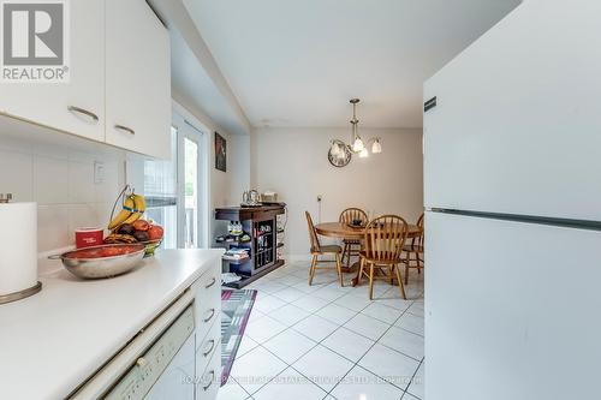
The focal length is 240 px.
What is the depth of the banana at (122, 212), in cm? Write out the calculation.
Opposite edges: (133, 194), (111, 229)
Physical size ~ 20.4 cm
Size in pixels = sqrt((133 - 111)**2 + (229 - 194)**2) = 41 px
Depth = focal length * physical size / size in pixels = 240 * 20.4 / 41 = 119.4 cm
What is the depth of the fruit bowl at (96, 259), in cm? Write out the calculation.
Opposite edges: (49, 258), (140, 243)
Physical size ~ 32.5 cm
Size in pixels = sqrt((140 - 49)**2 + (258 - 243)**2) = 92 px
Depth = focal length * physical size / size in pixels = 240 * 32.5 / 92 = 84.8 cm
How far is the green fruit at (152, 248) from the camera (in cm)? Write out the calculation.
Opposite edges: (143, 244), (161, 244)
Physical size ~ 8.4 cm
Size in pixels = 161 - 143 = 18 px
Depth = focal length * physical size / size in pixels = 240 * 8.4 / 18 = 112.0 cm
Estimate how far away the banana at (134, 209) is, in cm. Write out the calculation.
Opposite edges: (132, 193), (132, 222)
Physical size ~ 14.7 cm
Size in pixels = 222 - 193 = 29 px
Depth = focal length * physical size / size in pixels = 240 * 14.7 / 29 = 121.7 cm
